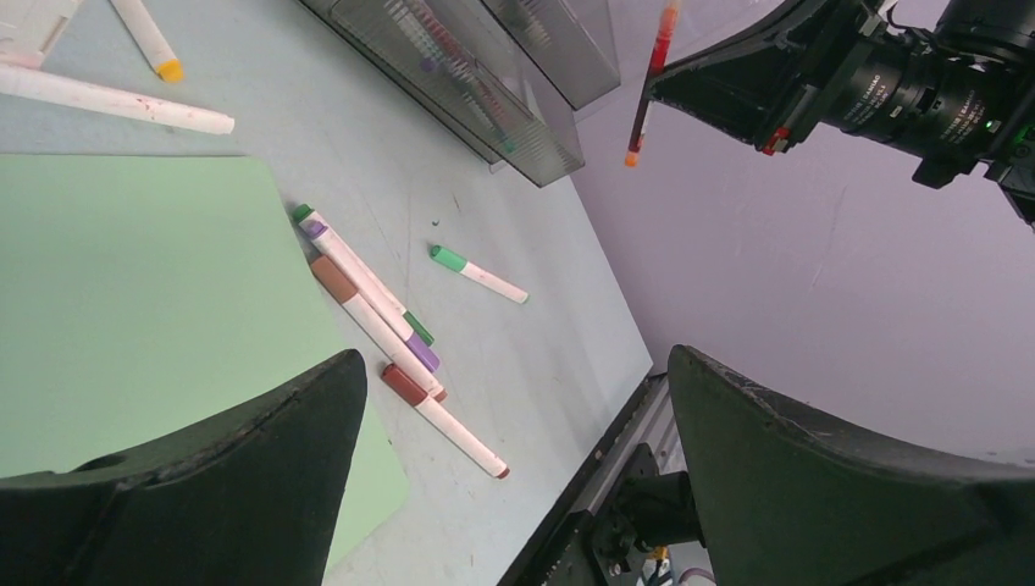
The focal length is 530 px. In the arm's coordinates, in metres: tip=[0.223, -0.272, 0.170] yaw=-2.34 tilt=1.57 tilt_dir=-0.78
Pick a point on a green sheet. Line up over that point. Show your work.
Green sheet: pixel (166, 316)
Spot straight below the gripper: (215, 480)
Error right in the image ≈ -0.046 m
Error up in the image ≈ 0.059 m
Image right, in the arm's axes = (cos(yaw), sin(yaw)) = (cos(-2.34), sin(-2.34)) = (-0.696, -0.718)
Image up, in the arm's axes = (-sin(yaw), cos(yaw)) = (0.718, -0.696)
Move = error right · image right + error up · image up = -0.046 · (-0.696, -0.718) + 0.059 · (0.718, -0.696) = (0.074, -0.008) m
Goal = tip + move = (0.223, -0.272) + (0.074, -0.008) = (0.297, -0.280) m
Length of the move = √(0.074² + (-0.008)²) = 0.074 m
Already lined up (within 0.02 m)? 0.074 ≥ 0.02, so no
